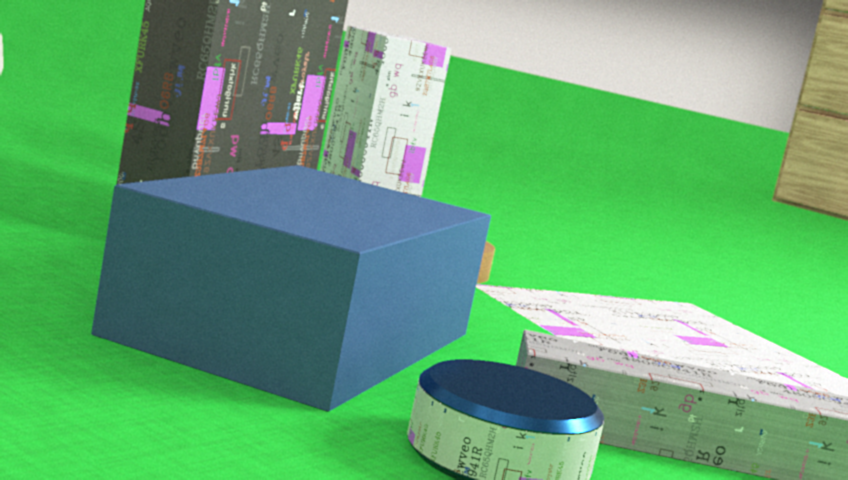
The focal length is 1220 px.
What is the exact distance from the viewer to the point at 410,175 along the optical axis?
100.5 centimetres

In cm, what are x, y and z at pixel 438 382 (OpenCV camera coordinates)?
(0.6, 6.2, 53.3)

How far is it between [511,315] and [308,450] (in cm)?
34.2

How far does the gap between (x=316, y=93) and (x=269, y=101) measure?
0.203 ft

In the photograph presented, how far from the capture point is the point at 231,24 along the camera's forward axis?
797mm

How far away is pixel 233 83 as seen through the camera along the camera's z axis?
2.677 ft

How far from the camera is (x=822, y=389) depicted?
2.662ft

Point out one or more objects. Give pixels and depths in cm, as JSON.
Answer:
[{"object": "can", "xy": [503, 423], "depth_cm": 50.7}]

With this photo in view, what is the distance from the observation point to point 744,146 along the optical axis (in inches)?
137.22

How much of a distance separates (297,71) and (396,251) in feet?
1.043

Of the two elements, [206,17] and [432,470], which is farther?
[206,17]

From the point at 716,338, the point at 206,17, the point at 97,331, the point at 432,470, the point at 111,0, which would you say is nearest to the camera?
the point at 432,470

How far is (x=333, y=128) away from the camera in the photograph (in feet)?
3.482

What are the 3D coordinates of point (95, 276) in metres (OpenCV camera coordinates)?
(-0.195, 0.022, 0.723)

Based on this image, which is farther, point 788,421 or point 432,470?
point 788,421

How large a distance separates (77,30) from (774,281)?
1891 mm

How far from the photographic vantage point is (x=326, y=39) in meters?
0.906

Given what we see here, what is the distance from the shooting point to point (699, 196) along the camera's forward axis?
6.150 feet
